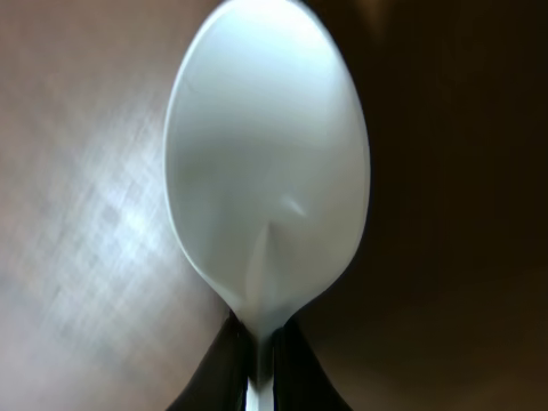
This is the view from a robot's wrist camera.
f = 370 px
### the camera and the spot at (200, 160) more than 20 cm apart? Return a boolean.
False

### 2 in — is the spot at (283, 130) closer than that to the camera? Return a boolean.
False

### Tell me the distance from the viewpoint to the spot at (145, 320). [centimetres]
About 9.5 cm.

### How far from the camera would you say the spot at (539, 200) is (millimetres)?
Its depth is about 81 mm.

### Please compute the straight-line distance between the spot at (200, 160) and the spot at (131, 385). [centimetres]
It comes to 7.5 cm.

